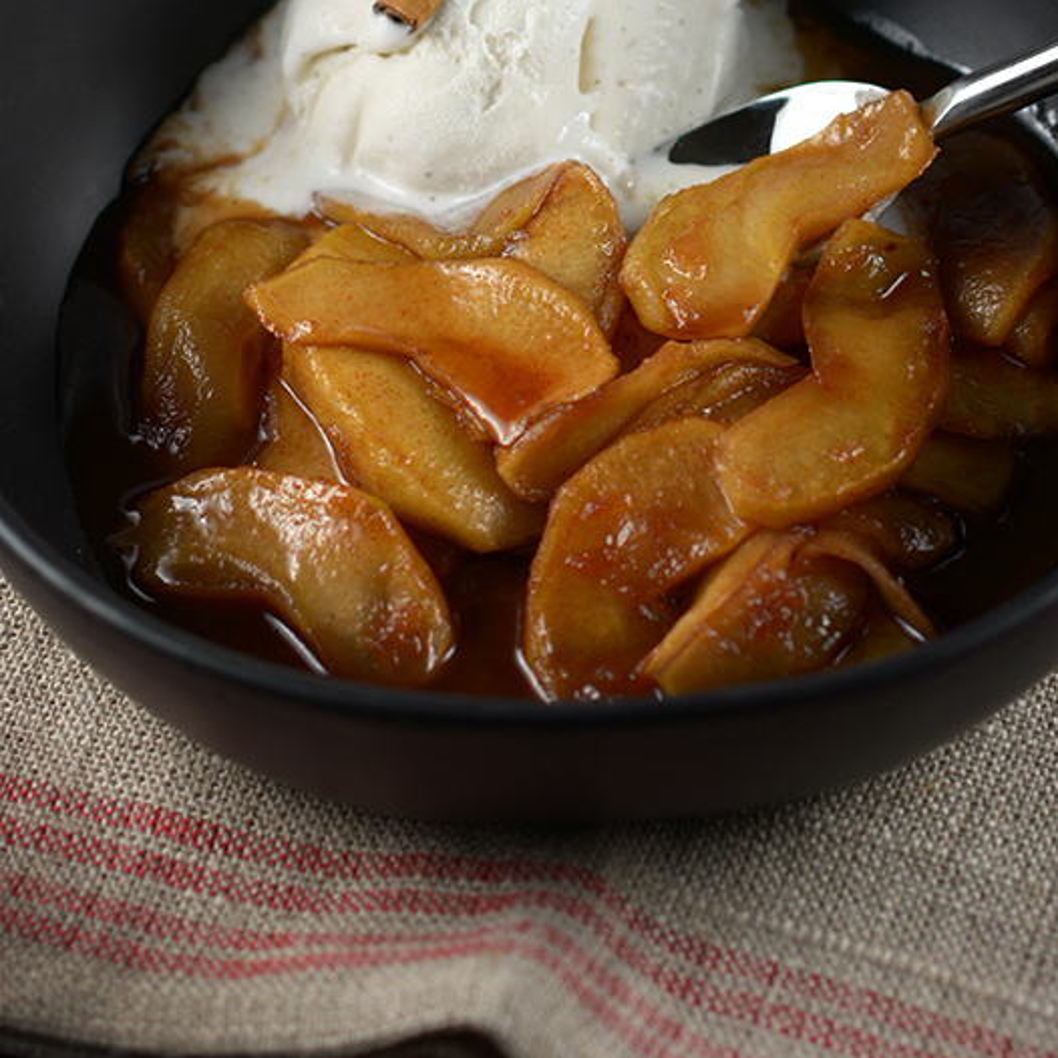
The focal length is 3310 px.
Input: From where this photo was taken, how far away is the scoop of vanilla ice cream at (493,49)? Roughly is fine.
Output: The scoop of vanilla ice cream at (493,49) sits about 45cm away.
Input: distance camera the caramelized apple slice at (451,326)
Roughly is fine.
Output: 42cm.
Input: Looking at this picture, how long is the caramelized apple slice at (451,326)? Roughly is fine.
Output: close to 5cm
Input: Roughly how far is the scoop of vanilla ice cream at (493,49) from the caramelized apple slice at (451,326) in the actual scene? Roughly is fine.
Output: ~5cm
